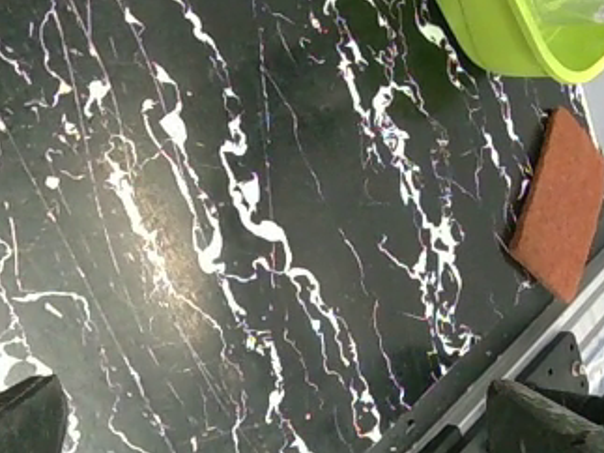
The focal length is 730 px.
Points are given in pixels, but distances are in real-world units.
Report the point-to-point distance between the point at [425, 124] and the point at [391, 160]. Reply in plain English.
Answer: roughly 5 cm
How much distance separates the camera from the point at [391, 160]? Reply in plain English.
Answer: Somewhere near 53 cm.
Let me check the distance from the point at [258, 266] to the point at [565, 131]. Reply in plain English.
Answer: approx 36 cm
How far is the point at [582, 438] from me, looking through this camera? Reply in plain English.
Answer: Approximately 11 cm.
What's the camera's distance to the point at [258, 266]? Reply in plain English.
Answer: 45 cm.
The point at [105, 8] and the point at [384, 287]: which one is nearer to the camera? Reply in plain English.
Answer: Closer: the point at [105, 8]
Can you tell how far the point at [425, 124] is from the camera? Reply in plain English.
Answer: Around 56 cm.
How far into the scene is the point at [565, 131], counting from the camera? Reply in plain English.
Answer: It's 67 cm away.
